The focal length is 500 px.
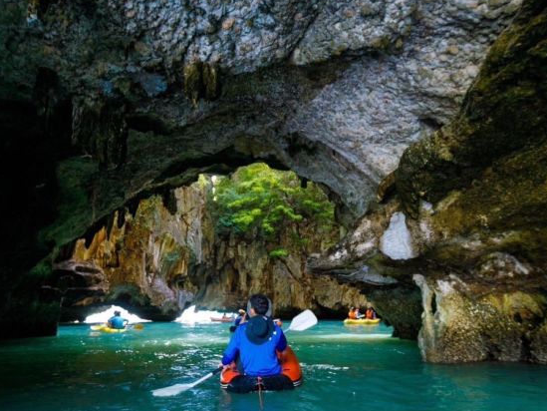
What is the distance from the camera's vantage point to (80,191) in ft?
44.0

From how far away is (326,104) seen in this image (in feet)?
33.2

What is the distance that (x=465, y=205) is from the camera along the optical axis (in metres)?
8.34

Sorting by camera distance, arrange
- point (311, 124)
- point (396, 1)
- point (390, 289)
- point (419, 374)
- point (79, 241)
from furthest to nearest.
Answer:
1. point (79, 241)
2. point (390, 289)
3. point (311, 124)
4. point (419, 374)
5. point (396, 1)

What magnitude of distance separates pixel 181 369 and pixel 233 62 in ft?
20.9

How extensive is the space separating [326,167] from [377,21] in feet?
19.0

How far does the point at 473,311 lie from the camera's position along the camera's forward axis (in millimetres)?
10415

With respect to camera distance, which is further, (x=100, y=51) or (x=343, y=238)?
(x=343, y=238)

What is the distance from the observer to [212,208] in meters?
32.5

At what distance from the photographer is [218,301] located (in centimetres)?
3402

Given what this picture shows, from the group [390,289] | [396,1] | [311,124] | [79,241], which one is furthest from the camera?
[79,241]

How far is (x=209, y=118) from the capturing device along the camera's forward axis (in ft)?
35.8

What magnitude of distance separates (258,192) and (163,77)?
72.0 feet

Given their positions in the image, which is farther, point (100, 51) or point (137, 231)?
point (137, 231)

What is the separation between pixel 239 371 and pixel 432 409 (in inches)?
105

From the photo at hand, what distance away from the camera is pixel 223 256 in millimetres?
33485

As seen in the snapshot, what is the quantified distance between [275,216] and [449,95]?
22.5 meters

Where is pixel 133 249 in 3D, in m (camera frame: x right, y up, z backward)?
(-7.87, -2.42, -27.77)

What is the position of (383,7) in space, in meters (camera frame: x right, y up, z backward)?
(1.67, 3.05, -7.52)

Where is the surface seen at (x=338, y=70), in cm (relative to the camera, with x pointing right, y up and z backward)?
(117, 248, -901)

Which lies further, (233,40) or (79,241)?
(79,241)

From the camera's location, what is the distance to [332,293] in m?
32.4

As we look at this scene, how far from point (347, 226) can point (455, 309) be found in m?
5.21
